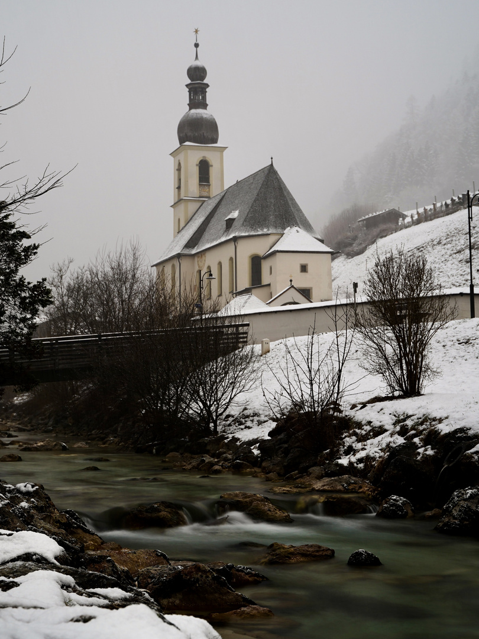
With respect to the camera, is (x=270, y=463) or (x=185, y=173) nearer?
(x=270, y=463)

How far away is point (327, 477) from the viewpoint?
1580cm

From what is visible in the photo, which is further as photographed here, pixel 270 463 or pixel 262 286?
pixel 262 286

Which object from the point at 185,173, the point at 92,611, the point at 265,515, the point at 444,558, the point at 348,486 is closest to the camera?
the point at 92,611

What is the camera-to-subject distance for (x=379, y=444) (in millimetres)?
15883

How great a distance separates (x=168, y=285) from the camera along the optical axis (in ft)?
216

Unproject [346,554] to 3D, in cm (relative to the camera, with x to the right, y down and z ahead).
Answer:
(158, 346, 984)

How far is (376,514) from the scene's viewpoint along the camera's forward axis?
40.8ft

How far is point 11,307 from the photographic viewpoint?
15766mm

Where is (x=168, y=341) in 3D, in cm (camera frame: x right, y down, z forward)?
(-250, 78, 2338)

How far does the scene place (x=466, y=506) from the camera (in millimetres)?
11023

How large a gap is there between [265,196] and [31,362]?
1203 inches

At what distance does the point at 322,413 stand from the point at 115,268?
26.5 meters

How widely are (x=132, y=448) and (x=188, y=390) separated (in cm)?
380

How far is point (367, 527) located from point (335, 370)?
13387 mm

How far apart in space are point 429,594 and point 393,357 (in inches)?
456

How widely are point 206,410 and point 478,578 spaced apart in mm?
14995

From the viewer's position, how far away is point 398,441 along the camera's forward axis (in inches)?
608

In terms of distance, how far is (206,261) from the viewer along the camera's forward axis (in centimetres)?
5984

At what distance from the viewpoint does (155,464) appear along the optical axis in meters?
20.4

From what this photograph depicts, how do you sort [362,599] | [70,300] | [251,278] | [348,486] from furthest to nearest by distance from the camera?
1. [251,278]
2. [70,300]
3. [348,486]
4. [362,599]

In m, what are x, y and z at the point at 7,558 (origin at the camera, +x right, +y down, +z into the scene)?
(-1.72, 1.77, 4.93)

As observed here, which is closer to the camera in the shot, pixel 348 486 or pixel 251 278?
pixel 348 486
